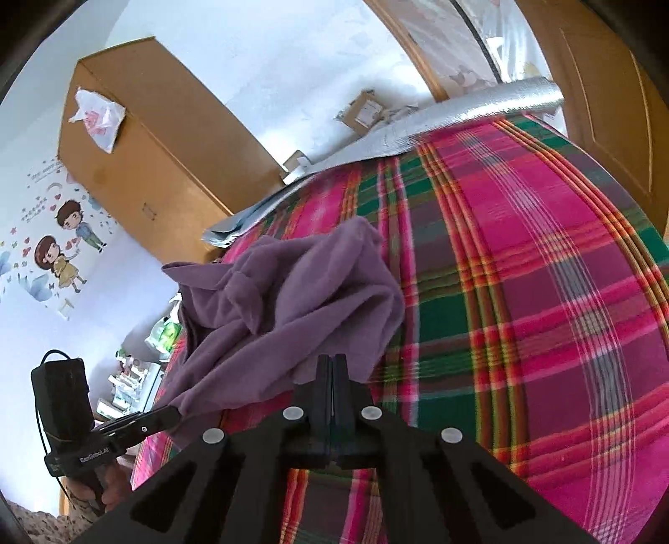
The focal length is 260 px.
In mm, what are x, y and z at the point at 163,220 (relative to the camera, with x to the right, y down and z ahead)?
(-888, -388, 1108)

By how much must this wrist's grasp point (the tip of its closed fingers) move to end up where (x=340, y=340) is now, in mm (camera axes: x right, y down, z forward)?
(5, -6, 38)

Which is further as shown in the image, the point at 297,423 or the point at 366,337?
the point at 366,337

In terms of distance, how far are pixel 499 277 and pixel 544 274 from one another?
0.120 ft

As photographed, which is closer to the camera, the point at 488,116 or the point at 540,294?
the point at 540,294

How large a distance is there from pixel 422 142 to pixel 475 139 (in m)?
0.10

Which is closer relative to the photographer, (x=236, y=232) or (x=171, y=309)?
(x=236, y=232)

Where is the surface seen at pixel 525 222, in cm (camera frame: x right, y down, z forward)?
(16.4, -6.0, 16.6)

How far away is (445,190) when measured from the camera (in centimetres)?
25.7

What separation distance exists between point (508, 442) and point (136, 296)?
178.2 centimetres

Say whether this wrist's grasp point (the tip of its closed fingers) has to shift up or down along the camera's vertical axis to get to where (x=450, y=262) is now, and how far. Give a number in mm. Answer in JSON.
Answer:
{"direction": "up", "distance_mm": 63}

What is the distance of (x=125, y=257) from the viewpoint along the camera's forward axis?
124.2 centimetres

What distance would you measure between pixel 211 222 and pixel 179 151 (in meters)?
0.38

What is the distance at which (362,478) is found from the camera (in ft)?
0.43

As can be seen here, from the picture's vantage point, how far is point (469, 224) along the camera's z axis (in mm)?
207

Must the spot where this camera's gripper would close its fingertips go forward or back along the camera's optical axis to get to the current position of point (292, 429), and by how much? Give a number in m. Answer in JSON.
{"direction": "back", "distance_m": 0.054}

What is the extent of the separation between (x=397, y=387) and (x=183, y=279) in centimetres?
30.5

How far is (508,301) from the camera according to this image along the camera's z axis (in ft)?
0.47

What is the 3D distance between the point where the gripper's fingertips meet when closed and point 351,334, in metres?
0.04

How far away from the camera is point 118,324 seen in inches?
45.36

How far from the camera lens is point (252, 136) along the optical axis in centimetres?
123.9

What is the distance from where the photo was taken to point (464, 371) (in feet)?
0.46

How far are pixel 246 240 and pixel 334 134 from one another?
94.3cm

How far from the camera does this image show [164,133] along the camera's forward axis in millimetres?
774

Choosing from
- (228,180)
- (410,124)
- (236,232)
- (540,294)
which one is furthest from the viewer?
(228,180)

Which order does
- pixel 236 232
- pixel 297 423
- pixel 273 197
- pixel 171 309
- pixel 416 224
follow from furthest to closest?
pixel 171 309 → pixel 236 232 → pixel 273 197 → pixel 416 224 → pixel 297 423

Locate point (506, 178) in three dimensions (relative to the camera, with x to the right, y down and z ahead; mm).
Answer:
(186, -122, 206)
